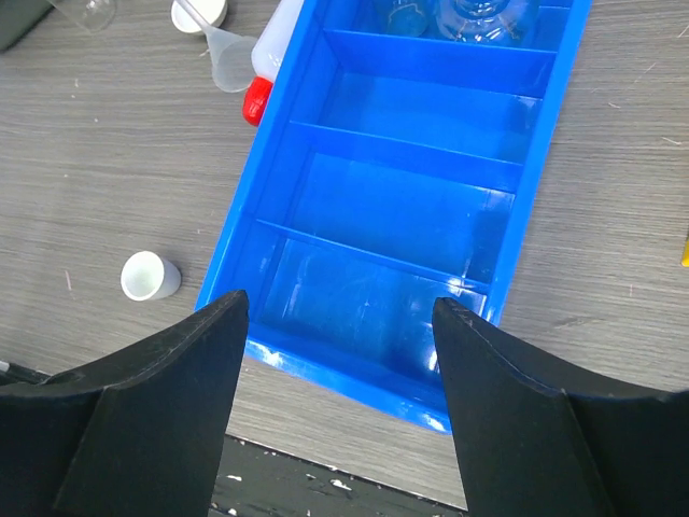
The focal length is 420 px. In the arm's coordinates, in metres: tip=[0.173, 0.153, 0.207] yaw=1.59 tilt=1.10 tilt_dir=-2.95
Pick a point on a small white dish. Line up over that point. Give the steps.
Small white dish: at (183, 21)
Where the gripper would land: (419, 328)
Gap right in the picture ~ -0.238 m
Gap up in the picture ~ 0.322 m
Picture right, in the arm's axes = (cos(yaw), sin(yaw)) = (cos(1.59), sin(1.59)) = (-0.019, 1.000)
Picture up, in the arm's axes = (-sin(yaw), cos(yaw)) = (-1.000, -0.019)
Move = gap right * picture right + gap up * picture up = -0.238 * (-0.019, 1.000) + 0.322 * (-1.000, -0.019) = (-0.317, -0.244) m
Target = tip + move = (0.173, 0.153) + (-0.317, -0.244) = (-0.144, -0.091) m
Distance to move = sqrt((-0.317)**2 + (-0.244)**2) = 0.400 m
Lined up before moving (within 0.02 m)? 0.400 >= 0.02, so no
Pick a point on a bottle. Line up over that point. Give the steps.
Bottle: at (489, 22)
Where the gripper would land: (419, 328)
Gap right in the picture ~ 0.064 m
Gap up in the picture ~ 0.216 m
Picture right, in the arm's axes = (cos(yaw), sin(yaw)) = (cos(1.59), sin(1.59)) = (-0.019, 1.000)
Picture up, in the arm's axes = (-sin(yaw), cos(yaw)) = (-1.000, -0.019)
Move = gap right * picture right + gap up * picture up = 0.064 * (-0.019, 1.000) + 0.216 * (-1.000, -0.019) = (-0.217, 0.060) m
Target = tip + move = (0.173, 0.153) + (-0.217, 0.060) = (-0.044, 0.213) m
Distance to move = sqrt((-0.217)**2 + 0.060**2) = 0.225 m
Lined up before moving (within 0.02 m)? 0.225 >= 0.02, so no
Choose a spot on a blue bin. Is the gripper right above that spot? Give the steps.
Blue bin: at (385, 193)
Where the gripper would land: (419, 328)
Gap right in the picture ~ -0.026 m
Gap up in the picture ~ 0.114 m
Picture right, in the arm's axes = (cos(yaw), sin(yaw)) = (cos(1.59), sin(1.59)) = (-0.019, 1.000)
Picture up, in the arm's axes = (-sin(yaw), cos(yaw)) = (-1.000, -0.019)
Move = gap right * picture right + gap up * picture up = -0.026 * (-0.019, 1.000) + 0.114 * (-1.000, -0.019) = (-0.114, -0.028) m
Target = tip + move = (0.173, 0.153) + (-0.114, -0.028) = (0.059, 0.125) m
Distance to move = sqrt((-0.114)**2 + (-0.028)**2) = 0.117 m
Lined up (within 0.02 m)? 0.117 >= 0.02, so no
